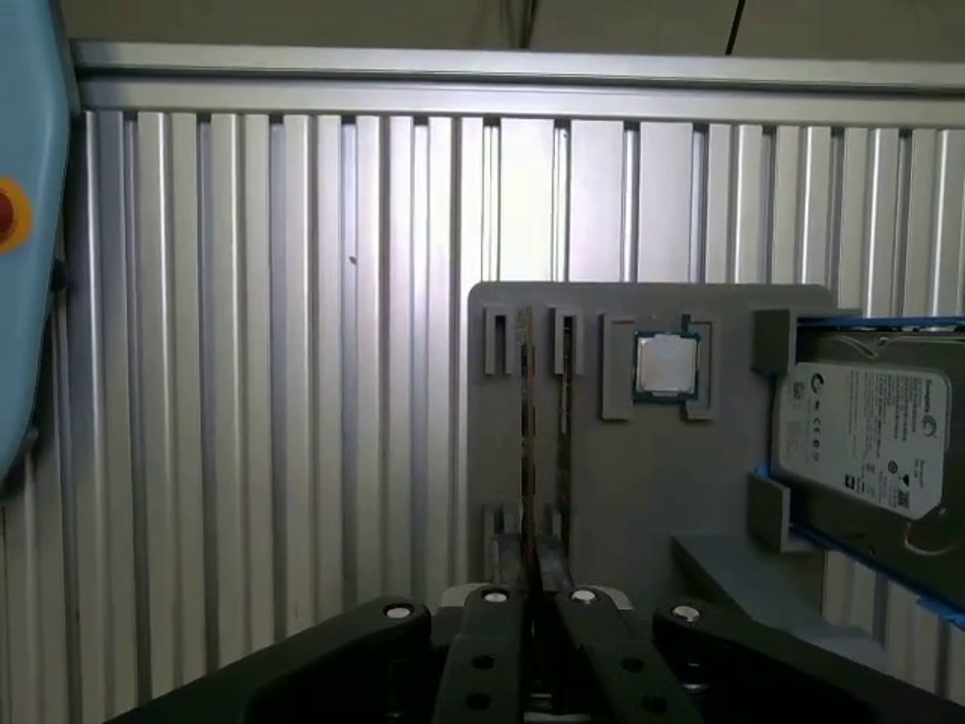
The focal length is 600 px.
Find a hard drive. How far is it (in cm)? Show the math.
Pixel: (869, 406)
Edges: (868, 320), (868, 561)
Size in the image = 561 - 320 = 241 px
Actual size: about 10.5 cm
Depth = focal length * actual size / size in the image = 600 * 10.5 / 241 = 26.1 cm
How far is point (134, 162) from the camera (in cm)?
32.7
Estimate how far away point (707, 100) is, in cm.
33.3
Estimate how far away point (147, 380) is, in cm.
33.2
